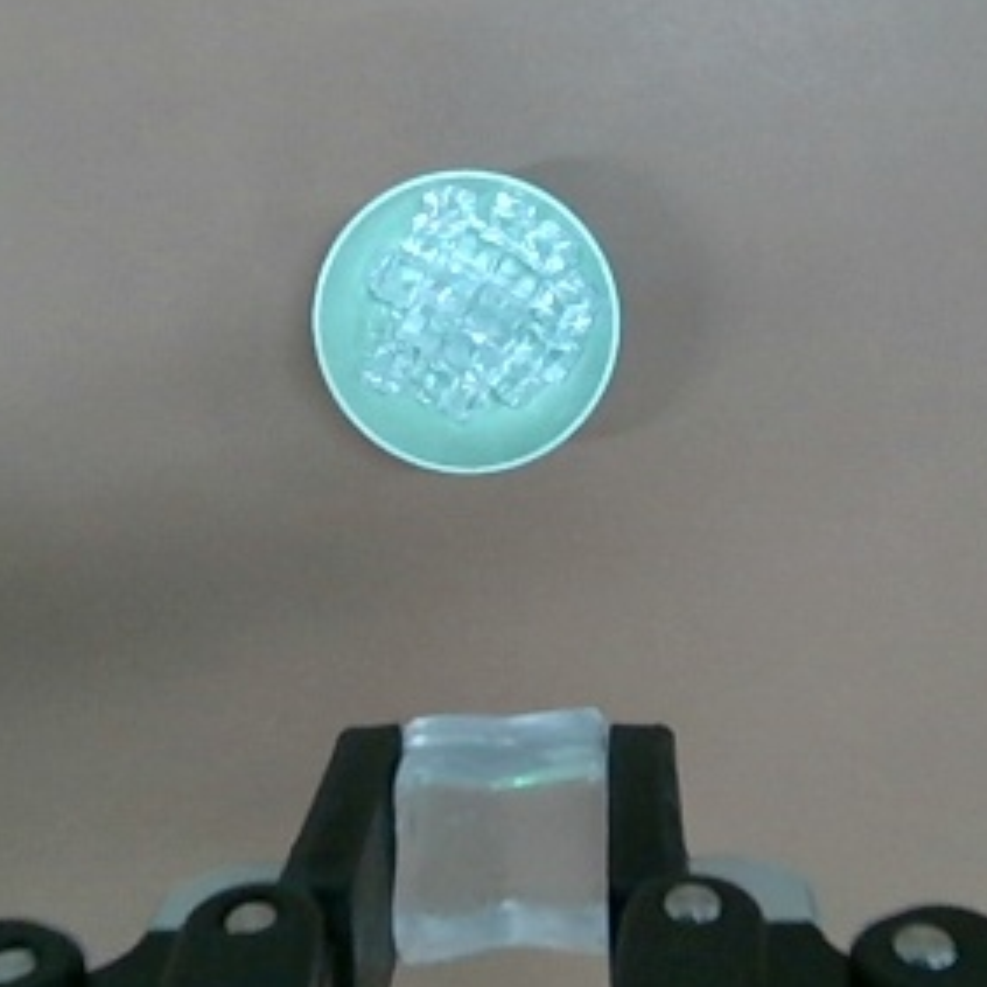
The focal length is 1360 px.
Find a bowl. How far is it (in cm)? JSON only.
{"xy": [334, 302], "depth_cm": 60.5}
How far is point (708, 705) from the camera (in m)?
0.671
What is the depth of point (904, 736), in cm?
67.2
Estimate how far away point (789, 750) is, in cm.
67.4
